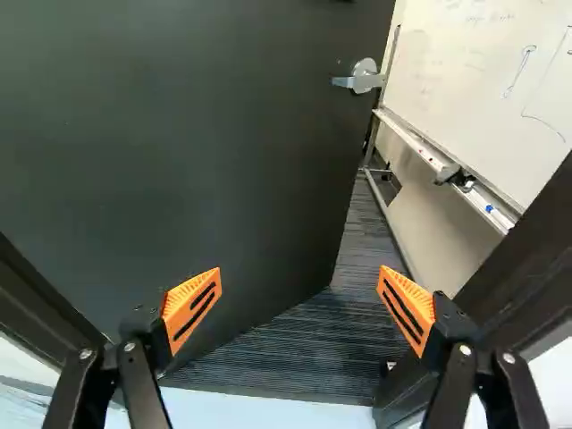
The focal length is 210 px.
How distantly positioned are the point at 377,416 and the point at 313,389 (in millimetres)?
249

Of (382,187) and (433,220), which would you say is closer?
(433,220)

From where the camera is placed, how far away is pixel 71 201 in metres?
0.398

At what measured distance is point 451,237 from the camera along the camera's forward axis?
1.052 metres

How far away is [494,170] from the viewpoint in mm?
725

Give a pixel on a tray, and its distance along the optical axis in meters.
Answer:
(415, 144), 1.177 meters

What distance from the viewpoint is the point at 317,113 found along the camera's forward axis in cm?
58.3

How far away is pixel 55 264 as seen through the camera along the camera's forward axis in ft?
1.440

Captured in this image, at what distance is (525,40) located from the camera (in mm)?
613

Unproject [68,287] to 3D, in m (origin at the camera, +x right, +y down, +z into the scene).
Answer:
(-0.521, 0.148, 0.479)

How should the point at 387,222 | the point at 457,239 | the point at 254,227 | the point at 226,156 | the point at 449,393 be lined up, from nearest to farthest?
the point at 449,393 → the point at 226,156 → the point at 254,227 → the point at 457,239 → the point at 387,222

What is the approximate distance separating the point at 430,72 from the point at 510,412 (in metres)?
1.540

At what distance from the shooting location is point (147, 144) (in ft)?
1.372

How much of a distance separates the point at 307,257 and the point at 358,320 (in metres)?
0.453

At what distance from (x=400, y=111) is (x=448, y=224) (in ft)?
2.933

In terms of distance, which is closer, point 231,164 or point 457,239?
point 231,164

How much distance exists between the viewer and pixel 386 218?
162.7cm

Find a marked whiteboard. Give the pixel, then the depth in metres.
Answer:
(483,63), 0.787 metres

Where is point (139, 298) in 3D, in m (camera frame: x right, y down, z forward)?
(-0.434, 0.211, 0.596)
